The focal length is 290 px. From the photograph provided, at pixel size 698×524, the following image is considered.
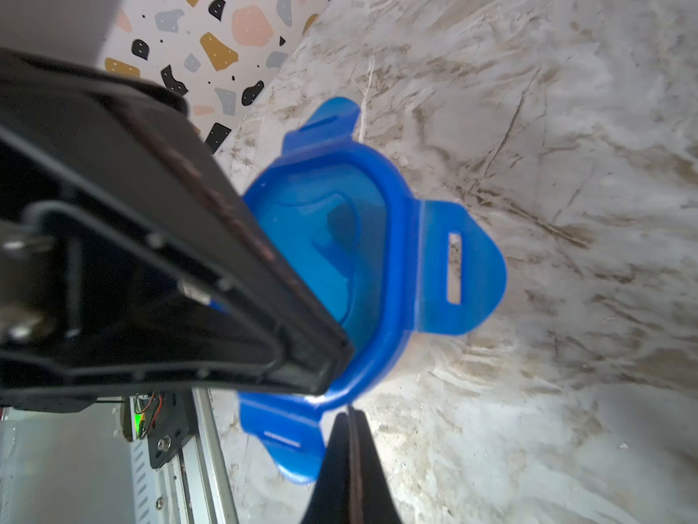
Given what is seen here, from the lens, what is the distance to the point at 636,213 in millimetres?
169

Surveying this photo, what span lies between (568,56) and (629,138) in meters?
0.079

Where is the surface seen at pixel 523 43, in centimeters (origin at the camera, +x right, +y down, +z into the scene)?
(14.2, -16.6, 23.8)

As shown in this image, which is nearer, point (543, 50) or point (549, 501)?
point (549, 501)

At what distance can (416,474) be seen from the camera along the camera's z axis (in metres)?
0.191

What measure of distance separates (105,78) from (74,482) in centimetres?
55.8

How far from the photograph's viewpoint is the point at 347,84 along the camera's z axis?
1.118 feet

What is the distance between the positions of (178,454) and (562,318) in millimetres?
373

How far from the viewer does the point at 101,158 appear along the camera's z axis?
0.178ft

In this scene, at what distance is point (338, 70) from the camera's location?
356 mm

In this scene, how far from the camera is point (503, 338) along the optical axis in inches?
7.37

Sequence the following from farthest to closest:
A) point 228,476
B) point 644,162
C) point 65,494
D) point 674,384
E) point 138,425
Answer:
point 65,494 > point 138,425 > point 228,476 > point 644,162 > point 674,384

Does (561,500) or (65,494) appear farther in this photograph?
(65,494)

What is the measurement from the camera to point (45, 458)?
1.534 ft

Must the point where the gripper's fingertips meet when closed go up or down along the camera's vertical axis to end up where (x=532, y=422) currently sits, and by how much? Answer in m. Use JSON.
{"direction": "down", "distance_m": 0.035}

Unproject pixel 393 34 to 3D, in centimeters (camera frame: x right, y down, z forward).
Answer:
(4.9, -23.5, 32.3)

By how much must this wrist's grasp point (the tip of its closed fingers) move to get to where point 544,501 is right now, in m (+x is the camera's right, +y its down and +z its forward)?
(0.103, 0.069, 0.061)

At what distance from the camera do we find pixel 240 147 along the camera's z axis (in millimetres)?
427

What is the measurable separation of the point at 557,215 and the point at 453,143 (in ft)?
0.320

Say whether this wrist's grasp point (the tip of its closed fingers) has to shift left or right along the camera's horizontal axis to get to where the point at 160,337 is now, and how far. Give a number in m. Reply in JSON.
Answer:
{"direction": "left", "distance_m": 0.049}

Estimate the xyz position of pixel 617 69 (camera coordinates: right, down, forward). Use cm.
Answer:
(18.1, -12.1, 19.6)

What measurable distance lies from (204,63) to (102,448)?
53.1 cm

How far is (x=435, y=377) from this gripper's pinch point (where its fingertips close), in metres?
0.123

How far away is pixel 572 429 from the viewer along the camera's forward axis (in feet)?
0.519

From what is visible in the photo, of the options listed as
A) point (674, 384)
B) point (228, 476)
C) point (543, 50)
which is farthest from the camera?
point (228, 476)

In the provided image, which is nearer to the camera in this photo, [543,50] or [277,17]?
[543,50]

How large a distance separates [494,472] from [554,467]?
0.101 feet
